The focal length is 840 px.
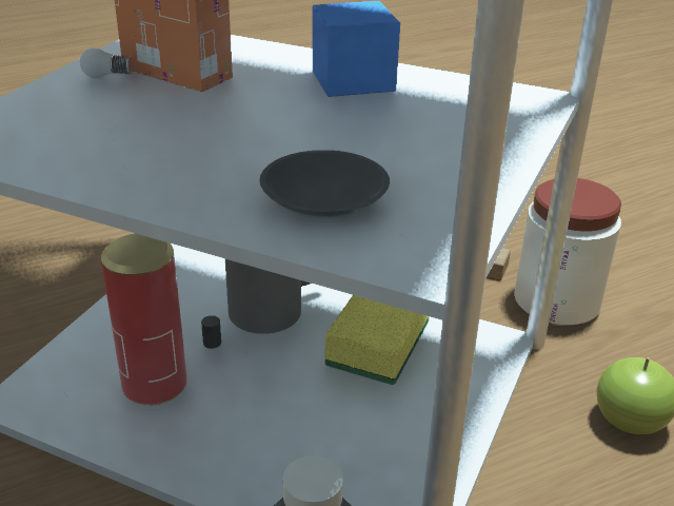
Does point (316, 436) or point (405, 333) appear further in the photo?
point (405, 333)

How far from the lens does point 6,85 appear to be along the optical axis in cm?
124.1

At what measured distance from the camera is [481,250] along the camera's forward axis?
14.68 inches

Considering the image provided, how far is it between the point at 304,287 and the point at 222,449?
21.9cm

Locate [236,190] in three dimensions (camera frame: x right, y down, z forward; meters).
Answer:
(-0.060, -0.037, 0.494)

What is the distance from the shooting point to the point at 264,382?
2.265 ft

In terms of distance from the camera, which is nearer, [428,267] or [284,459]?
[428,267]

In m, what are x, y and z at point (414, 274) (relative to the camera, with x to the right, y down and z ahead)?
(0.039, 0.011, 0.424)

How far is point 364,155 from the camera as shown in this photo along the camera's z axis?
1.757 feet

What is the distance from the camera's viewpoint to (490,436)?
64.5cm

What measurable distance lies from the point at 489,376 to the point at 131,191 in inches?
13.99

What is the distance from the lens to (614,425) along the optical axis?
0.655m

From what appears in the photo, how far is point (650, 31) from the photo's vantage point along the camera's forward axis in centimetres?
149.3

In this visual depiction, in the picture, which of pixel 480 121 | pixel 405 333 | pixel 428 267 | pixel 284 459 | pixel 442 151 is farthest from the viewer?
pixel 405 333

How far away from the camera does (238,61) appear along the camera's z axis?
26.50 inches

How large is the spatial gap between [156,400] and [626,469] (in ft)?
1.191

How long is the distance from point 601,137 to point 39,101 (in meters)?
0.772
